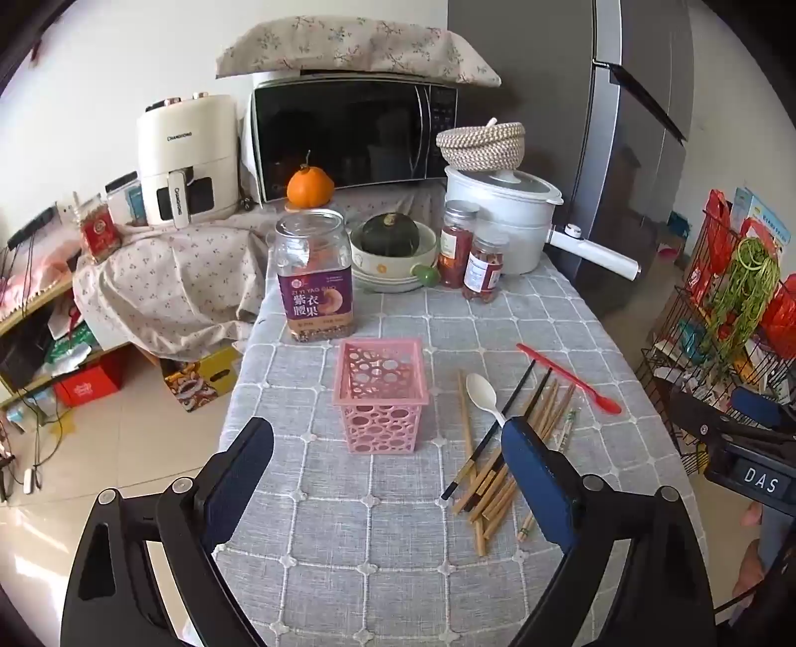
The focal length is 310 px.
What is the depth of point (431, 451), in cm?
31.1
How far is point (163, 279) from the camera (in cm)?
50.9
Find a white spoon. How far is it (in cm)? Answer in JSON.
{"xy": [479, 389], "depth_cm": 36.0}
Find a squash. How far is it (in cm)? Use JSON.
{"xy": [388, 234], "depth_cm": 47.5}
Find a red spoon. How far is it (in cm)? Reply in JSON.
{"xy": [609, 405], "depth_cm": 33.8}
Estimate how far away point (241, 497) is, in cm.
7.9
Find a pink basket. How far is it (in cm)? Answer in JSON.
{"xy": [371, 416], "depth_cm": 25.8}
